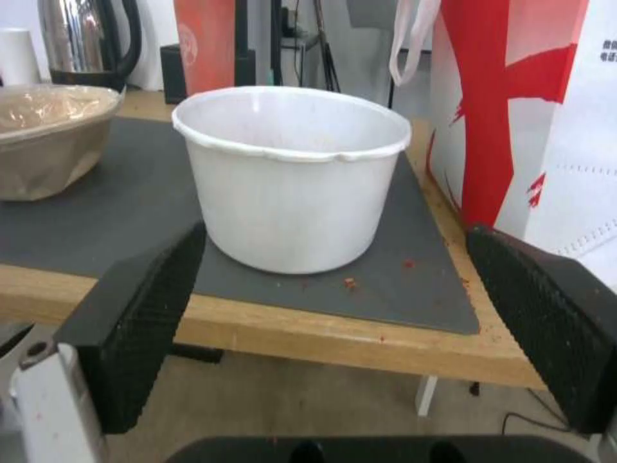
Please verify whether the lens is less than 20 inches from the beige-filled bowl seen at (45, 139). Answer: yes
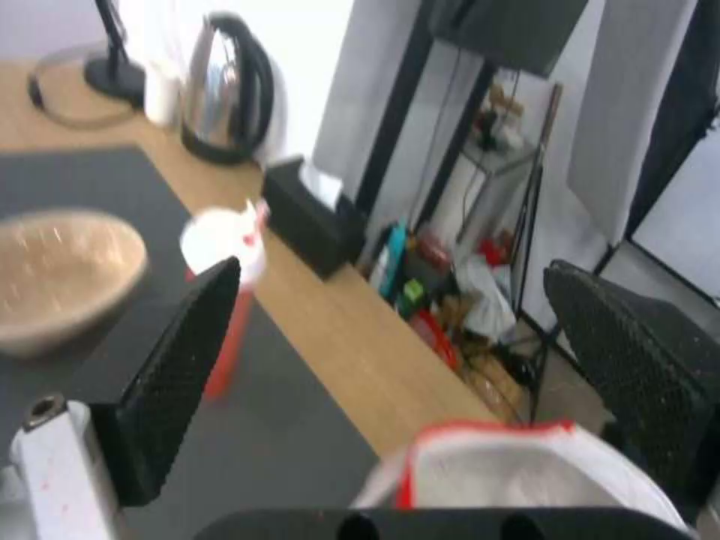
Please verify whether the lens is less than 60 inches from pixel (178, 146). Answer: yes
